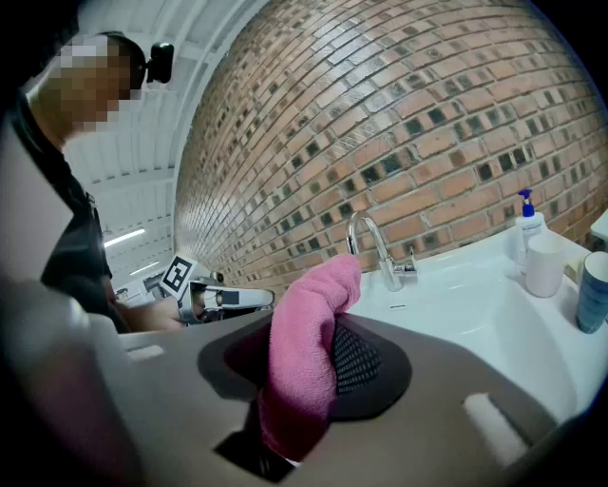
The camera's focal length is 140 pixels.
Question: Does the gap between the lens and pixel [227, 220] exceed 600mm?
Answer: Yep

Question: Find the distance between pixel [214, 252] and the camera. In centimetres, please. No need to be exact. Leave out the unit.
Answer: 126

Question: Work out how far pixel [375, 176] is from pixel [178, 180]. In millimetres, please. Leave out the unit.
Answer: 2278

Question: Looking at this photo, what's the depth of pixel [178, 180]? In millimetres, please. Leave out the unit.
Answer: 1455

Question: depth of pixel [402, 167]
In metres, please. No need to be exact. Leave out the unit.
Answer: 0.33

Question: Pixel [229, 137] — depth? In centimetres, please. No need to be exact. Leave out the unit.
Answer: 66

